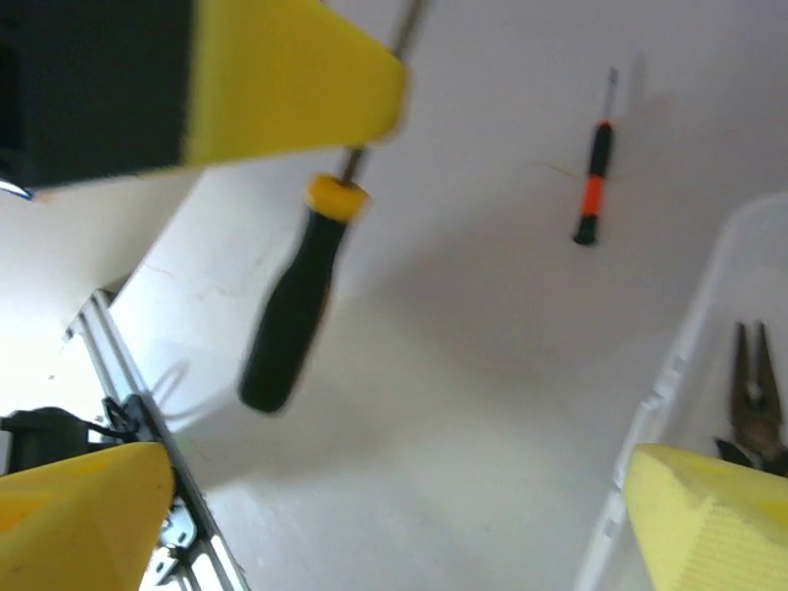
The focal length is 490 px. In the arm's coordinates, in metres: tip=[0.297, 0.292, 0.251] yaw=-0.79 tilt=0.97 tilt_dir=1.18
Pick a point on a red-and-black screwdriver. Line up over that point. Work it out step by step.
Red-and-black screwdriver: at (594, 185)
Going straight down, the gripper lands at: (596, 490)
Gap right in the image: about 0.031 m
Gap up in the image: about 0.197 m
Image right, in the arm's axes = (cos(yaw), sin(yaw)) = (cos(-0.79), sin(-0.79)) = (0.704, -0.710)
Image up, in the arm's axes = (-sin(yaw), cos(yaw)) = (0.710, 0.704)
Move = gap right * image right + gap up * image up = 0.031 * (0.704, -0.710) + 0.197 * (0.710, 0.704) = (0.162, 0.117) m
Target = tip + move = (0.297, 0.292) + (0.162, 0.117) = (0.459, 0.409) m
Length of the move = sqrt(0.162^2 + 0.117^2) = 0.200 m
Lined up already (within 0.02 m)? 0.200 >= 0.02, so no
